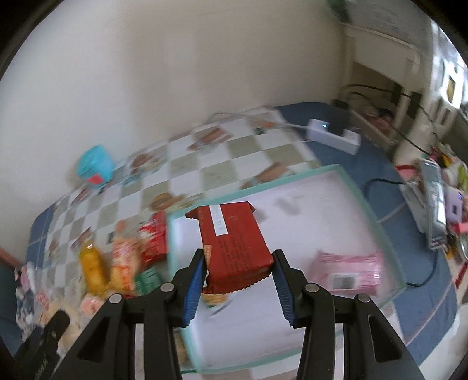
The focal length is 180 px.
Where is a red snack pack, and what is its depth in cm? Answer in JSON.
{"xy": [239, 259], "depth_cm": 10.5}
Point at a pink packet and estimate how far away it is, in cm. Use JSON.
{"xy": [348, 276], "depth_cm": 16.7}
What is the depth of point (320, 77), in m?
0.38
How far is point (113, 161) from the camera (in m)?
0.41
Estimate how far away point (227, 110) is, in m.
0.42
